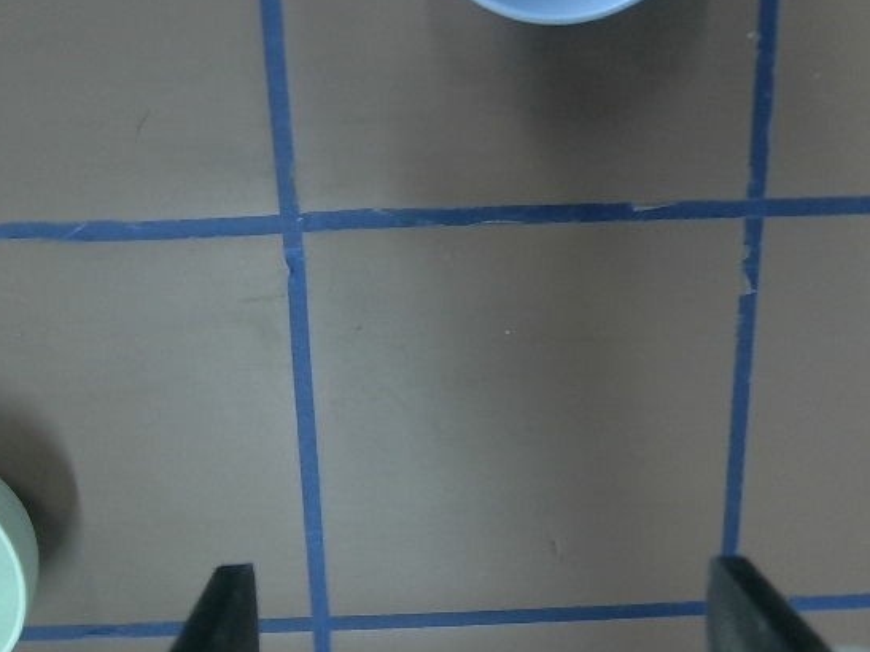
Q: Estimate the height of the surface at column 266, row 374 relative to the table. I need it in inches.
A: 0.0 inches
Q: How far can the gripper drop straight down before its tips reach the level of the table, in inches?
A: 9.5 inches
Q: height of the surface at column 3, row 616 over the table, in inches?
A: 1.2 inches
